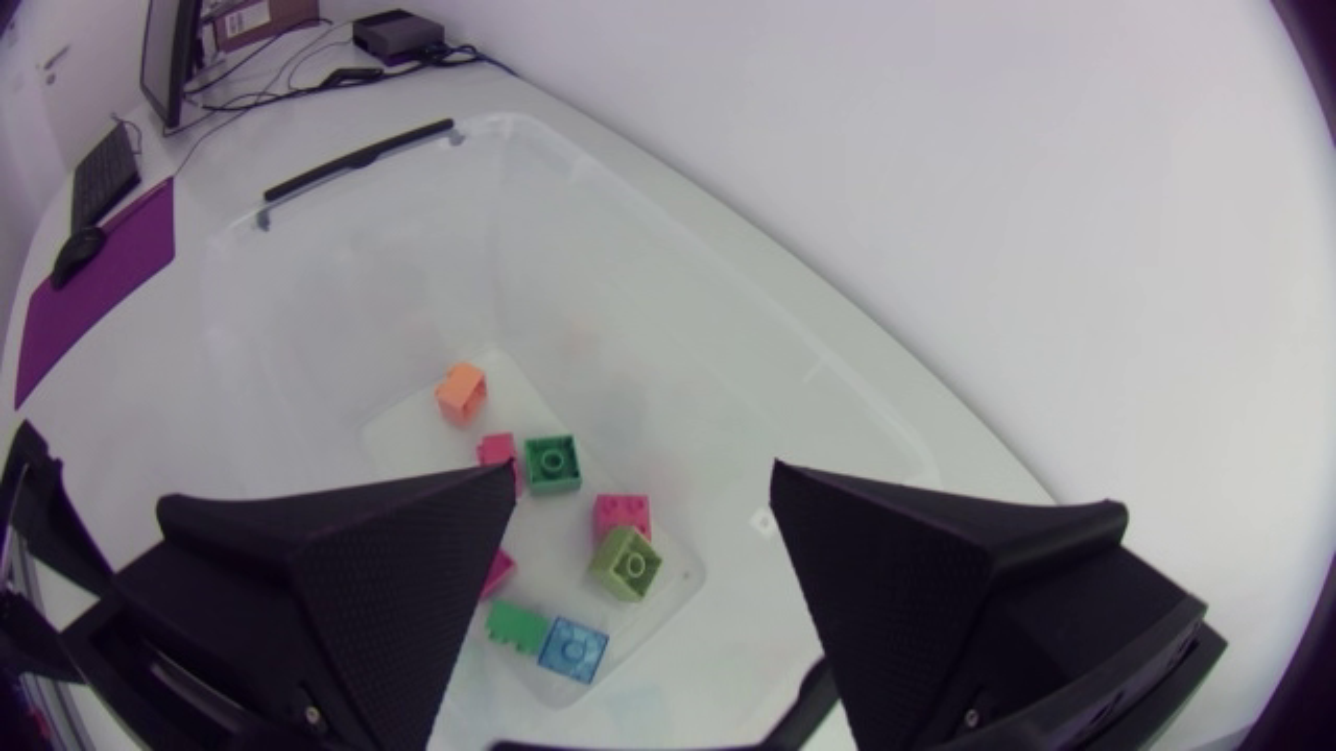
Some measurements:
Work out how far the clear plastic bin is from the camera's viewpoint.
0.270 m.
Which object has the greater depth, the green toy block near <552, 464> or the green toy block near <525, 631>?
The green toy block near <552, 464>.
